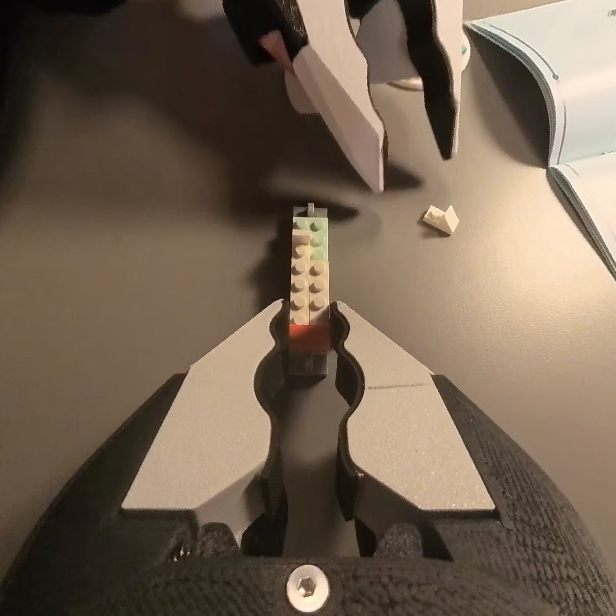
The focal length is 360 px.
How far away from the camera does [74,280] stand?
16.4cm

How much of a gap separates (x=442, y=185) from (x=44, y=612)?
0.686ft

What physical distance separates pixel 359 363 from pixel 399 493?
0.039 meters

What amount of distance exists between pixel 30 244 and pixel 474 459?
199 mm

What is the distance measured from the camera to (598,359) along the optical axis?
157 mm

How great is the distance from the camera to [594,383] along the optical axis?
6.01 inches

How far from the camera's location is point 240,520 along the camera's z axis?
0.222 ft

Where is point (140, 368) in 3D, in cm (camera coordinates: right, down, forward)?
(-7.0, 2.6, 15.0)

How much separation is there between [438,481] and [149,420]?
6.3 cm

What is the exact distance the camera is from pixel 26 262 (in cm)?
16.7

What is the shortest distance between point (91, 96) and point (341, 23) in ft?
0.477

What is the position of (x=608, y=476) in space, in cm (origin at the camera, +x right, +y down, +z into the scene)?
(11.9, 6.8, 13.7)

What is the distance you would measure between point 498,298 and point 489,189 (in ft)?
0.206

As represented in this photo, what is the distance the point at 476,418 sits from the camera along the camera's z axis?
80 mm

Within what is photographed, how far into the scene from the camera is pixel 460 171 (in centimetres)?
19.7

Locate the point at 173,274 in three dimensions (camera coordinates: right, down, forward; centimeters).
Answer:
(-6.1, -1.4, 16.7)

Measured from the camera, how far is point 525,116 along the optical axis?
21.5cm

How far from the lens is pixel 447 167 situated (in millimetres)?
198
